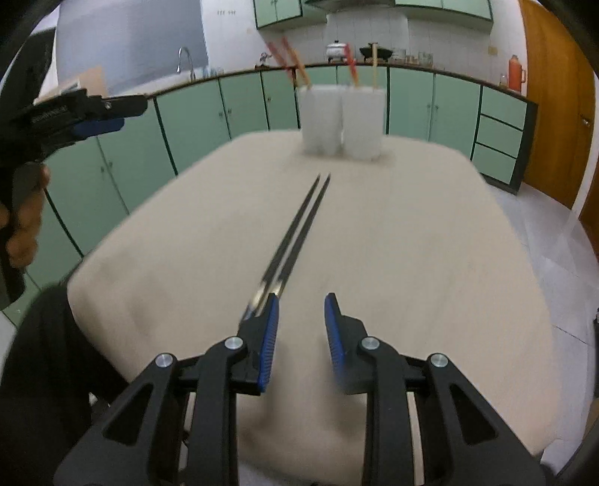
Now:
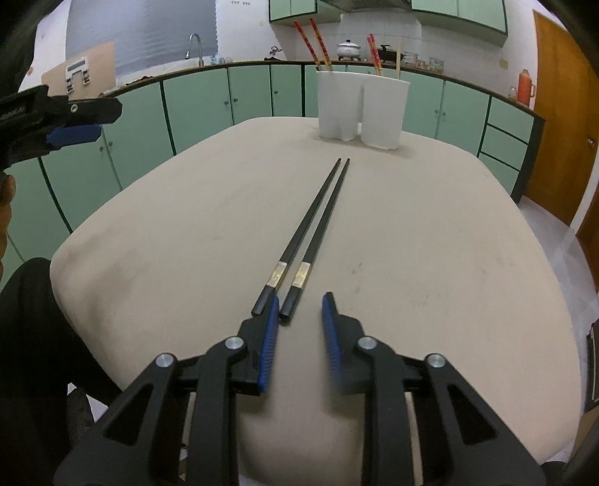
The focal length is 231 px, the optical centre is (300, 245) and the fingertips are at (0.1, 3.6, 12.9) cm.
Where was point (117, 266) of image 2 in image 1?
[130, 287]
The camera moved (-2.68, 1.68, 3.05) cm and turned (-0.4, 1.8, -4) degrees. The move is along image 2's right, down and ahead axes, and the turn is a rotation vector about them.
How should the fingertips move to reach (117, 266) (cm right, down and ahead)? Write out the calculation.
In image 1: (130, 287)
Lens distortion: too large to triangulate
Depth by eye ≈ 15.3 cm
Right of the camera ≈ -15.8 cm
Down from the camera ≈ 1.8 cm
From the fingertips = (right, down, depth) − fingertips = (-15.8, 1.8, 15.3) − (0.1, 3.6, 12.9) = (-15.9, -1.8, 2.4) cm
If I closed now, would that point be between the fingertips? no
